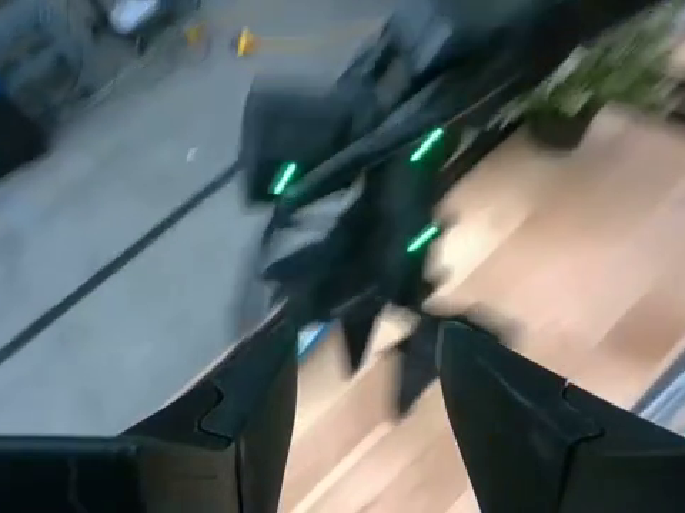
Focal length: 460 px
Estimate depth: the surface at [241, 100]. About 2.36 m
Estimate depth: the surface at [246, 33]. About 2.78 m
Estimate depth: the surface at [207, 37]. About 2.84 m
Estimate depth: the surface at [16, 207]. About 2.11 m
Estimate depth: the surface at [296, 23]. About 2.75 m
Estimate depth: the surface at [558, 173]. About 0.60 m
